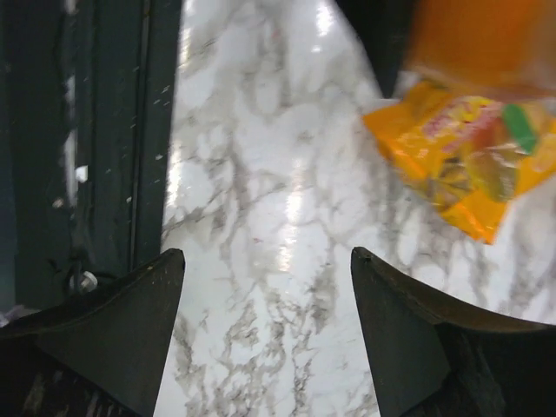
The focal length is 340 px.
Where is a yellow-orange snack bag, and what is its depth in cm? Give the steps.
Location: (472, 152)
Edges: (413, 88), (524, 191)
Size in the image = √((524 - 413)² + (191 - 88)²) = 151 px
Physical size ≈ 14.5 cm
Depth = focal length × physical size / size in the image = 340 × 14.5 / 151 = 32.6 cm
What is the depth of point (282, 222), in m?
0.40
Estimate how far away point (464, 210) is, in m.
0.35
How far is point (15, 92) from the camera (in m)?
0.34
